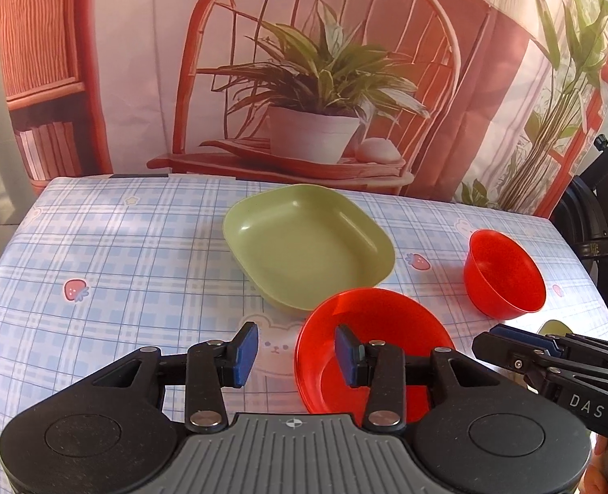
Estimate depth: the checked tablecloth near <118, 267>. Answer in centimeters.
Around 24.9 centimeters.
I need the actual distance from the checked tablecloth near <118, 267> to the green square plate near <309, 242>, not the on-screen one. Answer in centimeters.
About 19.4 centimeters.
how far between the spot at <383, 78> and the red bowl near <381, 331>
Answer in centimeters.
Around 35.6 centimeters.
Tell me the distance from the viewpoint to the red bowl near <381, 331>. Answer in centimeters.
About 22.6 centimeters.
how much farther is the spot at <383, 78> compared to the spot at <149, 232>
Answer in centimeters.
9.9 centimeters more distance.
